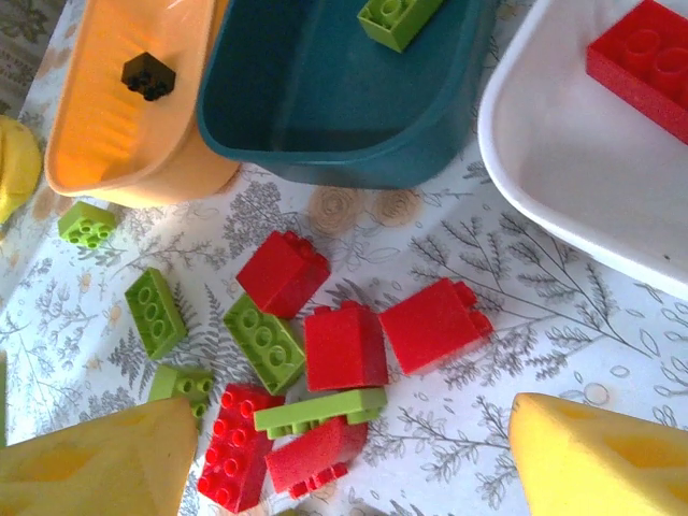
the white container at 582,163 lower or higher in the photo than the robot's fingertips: Higher.
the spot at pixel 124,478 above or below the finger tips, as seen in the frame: Below.
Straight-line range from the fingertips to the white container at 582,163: 17.8 centimetres.
